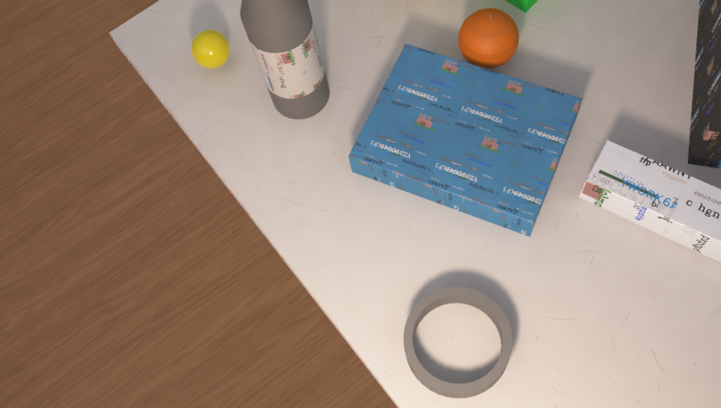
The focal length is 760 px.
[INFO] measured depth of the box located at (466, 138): 28.0 in.
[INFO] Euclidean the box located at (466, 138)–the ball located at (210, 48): 10.9 in.
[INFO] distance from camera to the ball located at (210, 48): 30.7 in.
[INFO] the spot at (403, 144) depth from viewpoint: 28.1 in.
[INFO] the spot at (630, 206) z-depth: 26.6 in.
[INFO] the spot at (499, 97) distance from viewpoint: 28.5 in.
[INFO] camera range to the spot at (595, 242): 27.3 in.
